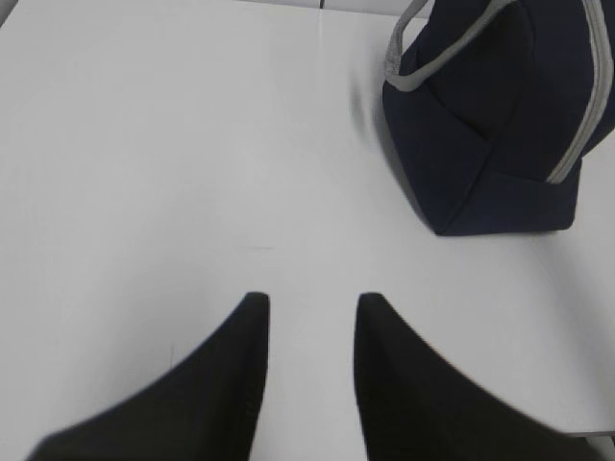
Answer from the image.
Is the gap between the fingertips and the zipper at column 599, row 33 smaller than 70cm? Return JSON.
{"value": true}

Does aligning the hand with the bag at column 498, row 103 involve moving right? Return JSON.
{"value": true}

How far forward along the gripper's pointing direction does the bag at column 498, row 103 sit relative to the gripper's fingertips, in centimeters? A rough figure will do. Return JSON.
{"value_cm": 25}

